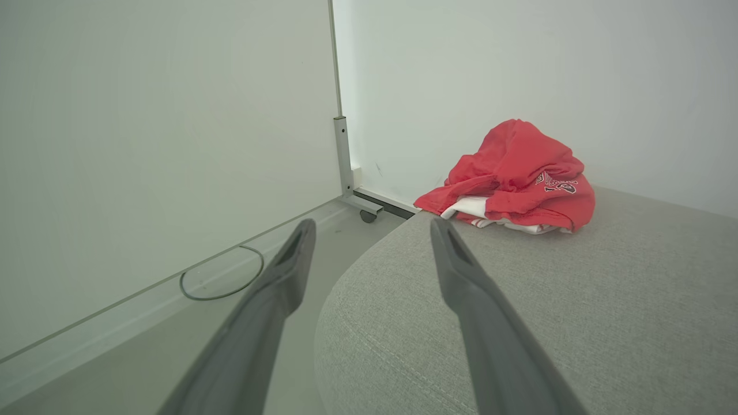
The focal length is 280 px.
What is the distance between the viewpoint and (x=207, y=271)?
2.806 feet

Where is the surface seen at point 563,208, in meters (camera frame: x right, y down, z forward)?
(0.240, -0.014, 0.346)

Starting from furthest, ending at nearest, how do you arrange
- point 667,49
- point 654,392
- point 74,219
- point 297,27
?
point 297,27, point 74,219, point 667,49, point 654,392

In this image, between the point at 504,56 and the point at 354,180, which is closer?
the point at 504,56

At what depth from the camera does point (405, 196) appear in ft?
3.371

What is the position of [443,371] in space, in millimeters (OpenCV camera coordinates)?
(67, 139, 256)

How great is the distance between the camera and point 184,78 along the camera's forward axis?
2.032 feet

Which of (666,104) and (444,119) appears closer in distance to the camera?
(666,104)

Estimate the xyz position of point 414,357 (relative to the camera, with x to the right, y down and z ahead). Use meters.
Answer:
(0.043, 0.133, 0.271)

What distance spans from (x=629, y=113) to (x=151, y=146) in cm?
102.3

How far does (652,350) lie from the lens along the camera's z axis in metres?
0.228

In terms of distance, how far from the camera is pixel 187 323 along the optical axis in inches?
30.52

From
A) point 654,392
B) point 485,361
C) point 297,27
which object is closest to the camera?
point 485,361

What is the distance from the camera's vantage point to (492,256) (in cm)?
34.6

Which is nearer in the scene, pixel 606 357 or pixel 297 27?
pixel 606 357

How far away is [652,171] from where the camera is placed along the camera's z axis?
56.0 centimetres

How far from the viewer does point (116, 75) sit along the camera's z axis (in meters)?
0.537

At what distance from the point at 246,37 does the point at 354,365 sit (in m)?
0.774

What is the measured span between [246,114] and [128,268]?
1.591ft

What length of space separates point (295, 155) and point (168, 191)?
360 millimetres

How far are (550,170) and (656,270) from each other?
0.167 m

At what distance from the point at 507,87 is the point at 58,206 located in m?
1.020

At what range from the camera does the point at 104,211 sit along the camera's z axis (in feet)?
1.954
